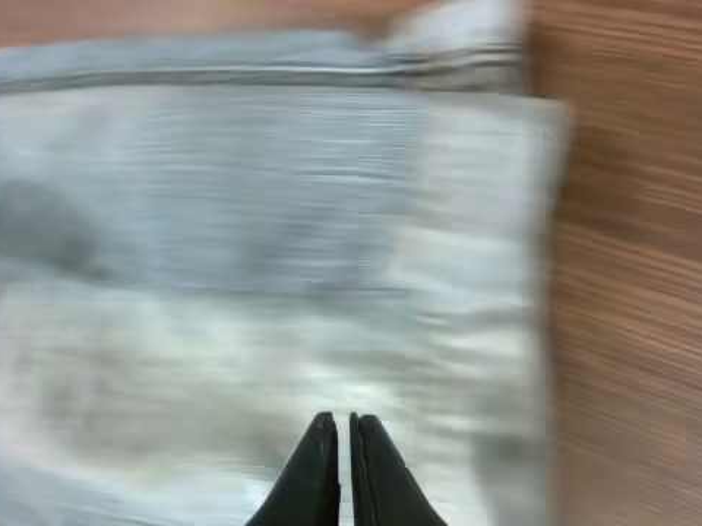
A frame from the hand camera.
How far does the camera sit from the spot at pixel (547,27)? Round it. Estimated at 0.15 meters.
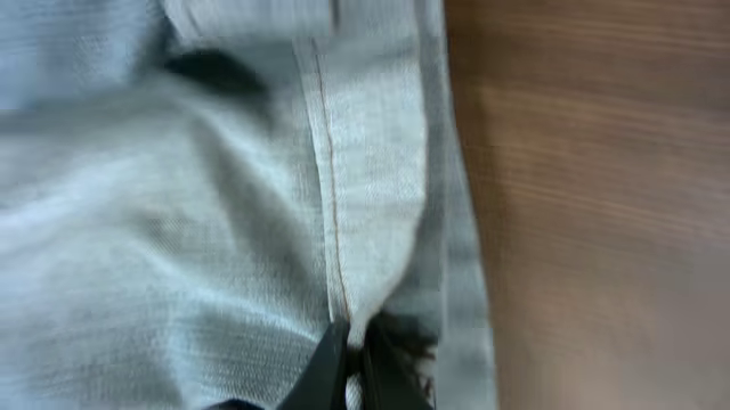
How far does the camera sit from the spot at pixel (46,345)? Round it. Estimated at 0.17 meters.
